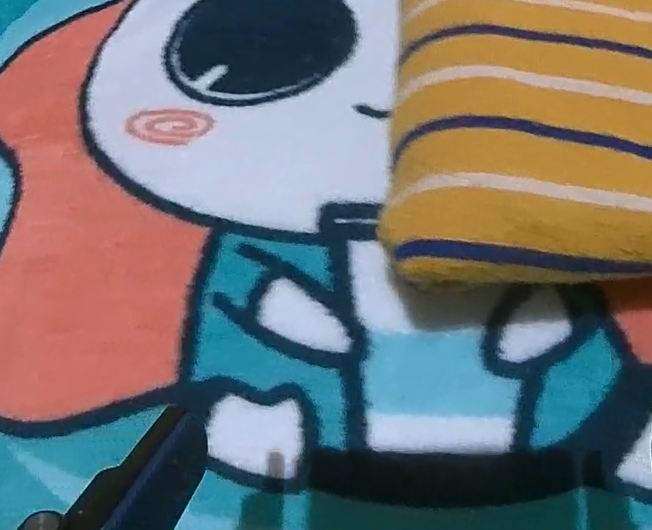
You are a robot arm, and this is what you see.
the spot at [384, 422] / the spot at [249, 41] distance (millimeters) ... 195
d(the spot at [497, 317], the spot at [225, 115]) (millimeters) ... 151
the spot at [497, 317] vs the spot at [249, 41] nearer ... spot at [497, 317]
